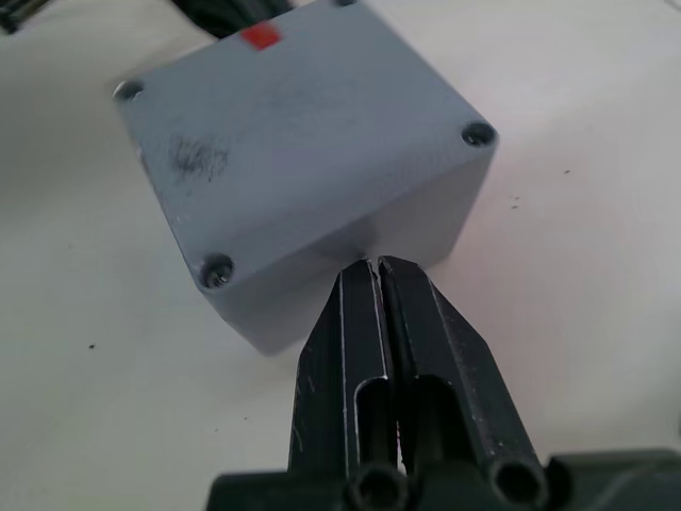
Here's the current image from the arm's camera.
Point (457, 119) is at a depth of 9 centimeters.
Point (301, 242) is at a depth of 8 centimeters.
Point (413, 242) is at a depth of 10 centimeters.
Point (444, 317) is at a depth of 8 centimeters.
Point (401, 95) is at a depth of 9 centimeters.
